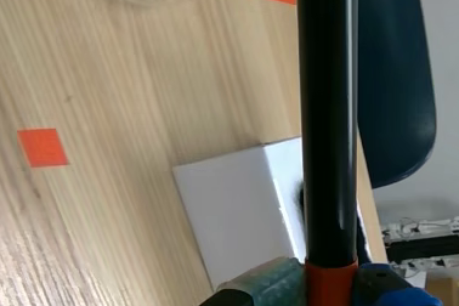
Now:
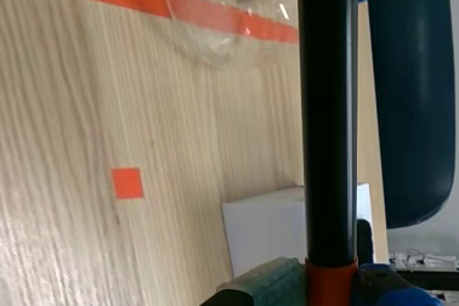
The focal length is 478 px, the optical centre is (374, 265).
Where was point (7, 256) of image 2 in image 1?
out of view
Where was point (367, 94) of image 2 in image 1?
hidden
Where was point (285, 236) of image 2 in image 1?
[249, 192]
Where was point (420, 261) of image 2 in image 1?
[415, 229]
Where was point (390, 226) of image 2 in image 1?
[375, 188]
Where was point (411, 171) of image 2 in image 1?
[389, 122]
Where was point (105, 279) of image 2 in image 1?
[31, 266]
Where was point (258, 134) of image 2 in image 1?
[205, 85]
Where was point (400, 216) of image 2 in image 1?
[383, 174]
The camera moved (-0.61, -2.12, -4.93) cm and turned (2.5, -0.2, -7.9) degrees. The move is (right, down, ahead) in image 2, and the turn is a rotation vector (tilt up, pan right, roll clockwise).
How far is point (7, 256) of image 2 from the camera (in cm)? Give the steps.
Match in image 1: out of view, so can't triangulate
Depth ≈ 23.3 cm
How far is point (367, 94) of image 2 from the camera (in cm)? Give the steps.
Match in image 1: hidden, so can't triangulate
Depth ≈ 59.9 cm
